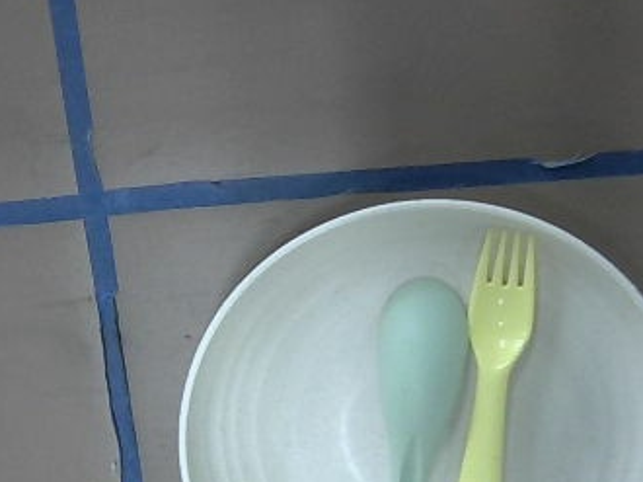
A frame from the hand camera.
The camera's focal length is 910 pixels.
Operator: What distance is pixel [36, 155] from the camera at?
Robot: 363 millimeters
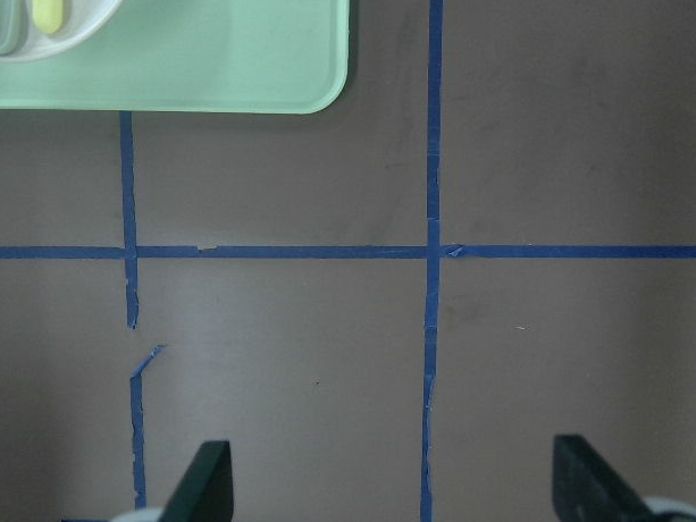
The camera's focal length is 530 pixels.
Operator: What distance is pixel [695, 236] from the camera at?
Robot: 414 millimeters
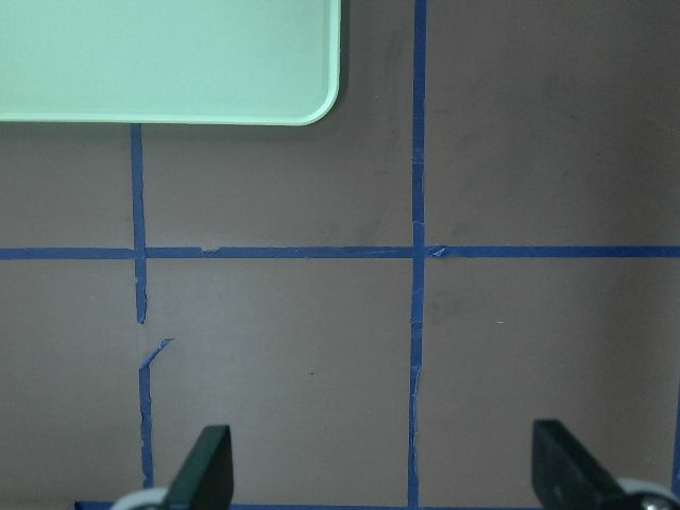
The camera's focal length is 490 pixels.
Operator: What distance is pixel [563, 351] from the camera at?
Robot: 433 millimeters
